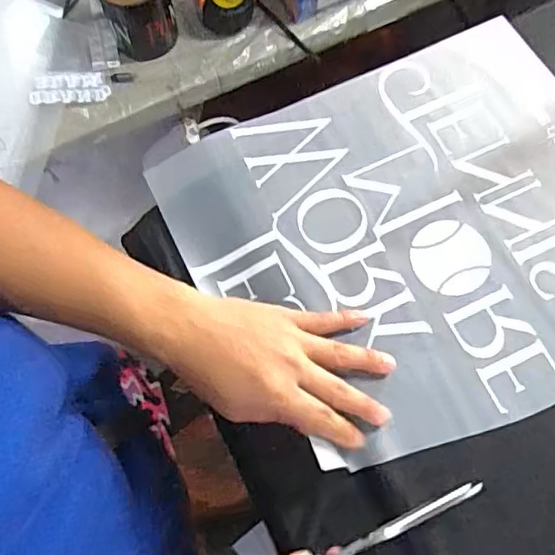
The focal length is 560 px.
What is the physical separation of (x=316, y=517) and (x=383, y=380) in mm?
111

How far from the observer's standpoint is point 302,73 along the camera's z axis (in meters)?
0.746

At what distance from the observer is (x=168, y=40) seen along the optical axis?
2.290ft

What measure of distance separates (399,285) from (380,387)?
0.276ft

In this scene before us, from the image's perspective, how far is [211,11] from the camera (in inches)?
27.41

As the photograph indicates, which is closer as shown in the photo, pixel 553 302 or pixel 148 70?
pixel 553 302

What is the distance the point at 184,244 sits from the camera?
1.635 feet

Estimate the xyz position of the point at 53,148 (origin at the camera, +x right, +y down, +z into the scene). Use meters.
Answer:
(-0.278, -0.161, 0.684)

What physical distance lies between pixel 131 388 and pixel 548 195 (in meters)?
0.493

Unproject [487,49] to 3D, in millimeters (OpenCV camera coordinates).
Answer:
(203, -221, 532)

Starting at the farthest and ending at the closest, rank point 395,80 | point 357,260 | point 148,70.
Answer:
point 148,70
point 395,80
point 357,260

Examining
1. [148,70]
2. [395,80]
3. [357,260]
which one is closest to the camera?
[357,260]

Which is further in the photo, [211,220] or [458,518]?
[211,220]

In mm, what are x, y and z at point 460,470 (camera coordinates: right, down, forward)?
(135, 141, 432)

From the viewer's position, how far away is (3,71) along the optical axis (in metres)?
0.658

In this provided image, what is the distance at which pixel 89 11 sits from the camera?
2.358 ft

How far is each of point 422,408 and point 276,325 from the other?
0.437ft

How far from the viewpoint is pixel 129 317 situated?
1.252 feet

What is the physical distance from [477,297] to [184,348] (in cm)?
24.2

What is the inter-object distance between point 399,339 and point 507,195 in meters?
0.162

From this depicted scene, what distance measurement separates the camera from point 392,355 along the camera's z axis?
17.85 inches

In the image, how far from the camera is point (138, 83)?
27.16 inches

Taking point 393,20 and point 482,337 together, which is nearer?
point 482,337
